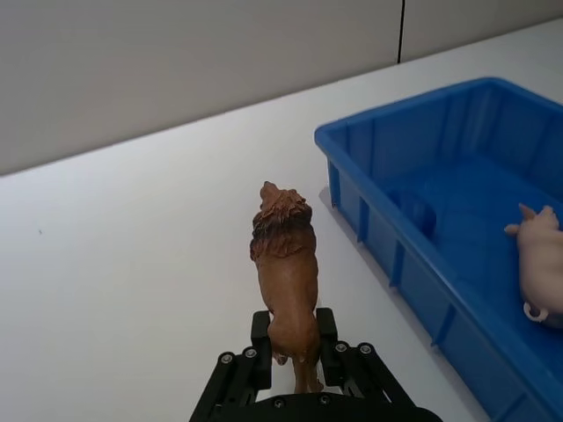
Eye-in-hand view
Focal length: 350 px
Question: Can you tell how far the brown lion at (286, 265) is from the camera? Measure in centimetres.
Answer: 16.2 centimetres.

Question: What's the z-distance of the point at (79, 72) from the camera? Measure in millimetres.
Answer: 390 millimetres.

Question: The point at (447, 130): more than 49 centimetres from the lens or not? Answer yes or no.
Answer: No.

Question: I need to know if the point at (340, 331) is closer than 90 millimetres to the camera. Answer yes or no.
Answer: No.

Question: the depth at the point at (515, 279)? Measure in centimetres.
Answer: 23.0 centimetres.

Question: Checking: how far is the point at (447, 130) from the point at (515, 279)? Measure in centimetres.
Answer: 14.3 centimetres.

